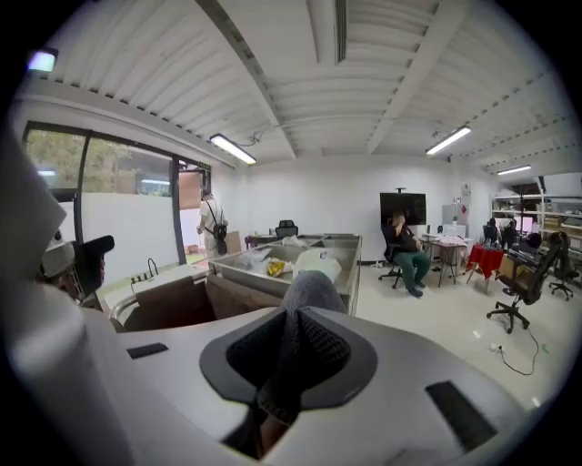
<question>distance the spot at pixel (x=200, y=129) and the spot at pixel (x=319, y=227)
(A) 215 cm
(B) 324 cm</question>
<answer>(B) 324 cm</answer>
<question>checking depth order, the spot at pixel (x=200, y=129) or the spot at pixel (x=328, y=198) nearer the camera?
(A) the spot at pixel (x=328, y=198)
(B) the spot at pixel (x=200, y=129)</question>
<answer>(B) the spot at pixel (x=200, y=129)</answer>
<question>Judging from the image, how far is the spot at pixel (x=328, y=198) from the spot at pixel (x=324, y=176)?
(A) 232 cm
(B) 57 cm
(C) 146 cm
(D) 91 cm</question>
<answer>(B) 57 cm</answer>
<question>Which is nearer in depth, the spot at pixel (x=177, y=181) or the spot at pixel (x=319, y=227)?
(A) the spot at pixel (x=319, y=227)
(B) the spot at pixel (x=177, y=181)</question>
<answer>(B) the spot at pixel (x=177, y=181)</answer>
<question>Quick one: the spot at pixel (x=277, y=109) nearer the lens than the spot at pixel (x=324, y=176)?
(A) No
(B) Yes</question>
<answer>(B) Yes</answer>
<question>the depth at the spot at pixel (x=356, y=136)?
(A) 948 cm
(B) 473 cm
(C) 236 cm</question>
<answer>(C) 236 cm</answer>
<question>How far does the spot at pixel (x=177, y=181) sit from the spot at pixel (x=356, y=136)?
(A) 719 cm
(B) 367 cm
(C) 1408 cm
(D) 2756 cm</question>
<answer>(B) 367 cm</answer>
